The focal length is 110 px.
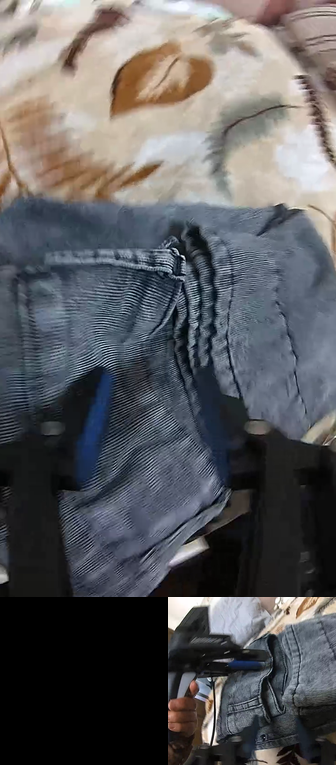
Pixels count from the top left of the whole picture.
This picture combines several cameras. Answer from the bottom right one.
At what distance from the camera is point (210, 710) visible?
0.635 meters

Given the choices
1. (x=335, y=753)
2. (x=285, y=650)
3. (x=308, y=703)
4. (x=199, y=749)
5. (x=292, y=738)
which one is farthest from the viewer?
(x=285, y=650)

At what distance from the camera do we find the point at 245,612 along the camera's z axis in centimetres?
45.8

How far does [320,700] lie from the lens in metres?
0.086

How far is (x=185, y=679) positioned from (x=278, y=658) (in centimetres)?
15.4

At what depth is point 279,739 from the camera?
0.142m

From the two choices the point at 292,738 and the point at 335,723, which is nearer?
the point at 335,723

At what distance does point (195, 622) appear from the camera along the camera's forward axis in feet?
0.462

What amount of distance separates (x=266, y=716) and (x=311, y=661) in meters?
0.095

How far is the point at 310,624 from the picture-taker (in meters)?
0.152

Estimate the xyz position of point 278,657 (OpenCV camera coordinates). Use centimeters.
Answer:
(4.4, -4.1, 18.5)

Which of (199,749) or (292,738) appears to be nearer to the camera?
(199,749)

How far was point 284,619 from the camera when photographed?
0.358 m

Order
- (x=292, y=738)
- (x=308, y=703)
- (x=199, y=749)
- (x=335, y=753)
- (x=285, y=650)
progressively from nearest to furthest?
(x=335, y=753)
(x=199, y=749)
(x=308, y=703)
(x=292, y=738)
(x=285, y=650)

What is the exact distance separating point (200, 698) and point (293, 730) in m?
1.039

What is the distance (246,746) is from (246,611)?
21.14 inches

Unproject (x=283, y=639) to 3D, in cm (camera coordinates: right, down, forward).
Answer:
(5.2, -7.4, 18.0)

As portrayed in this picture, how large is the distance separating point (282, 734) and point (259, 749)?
72 millimetres

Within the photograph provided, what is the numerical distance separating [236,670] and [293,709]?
0.421ft

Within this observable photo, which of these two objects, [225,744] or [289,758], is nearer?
[225,744]

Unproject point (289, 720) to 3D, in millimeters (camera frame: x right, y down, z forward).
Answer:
(46, 51, 130)

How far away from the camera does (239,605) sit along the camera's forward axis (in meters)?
0.469

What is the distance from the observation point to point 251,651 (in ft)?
0.525
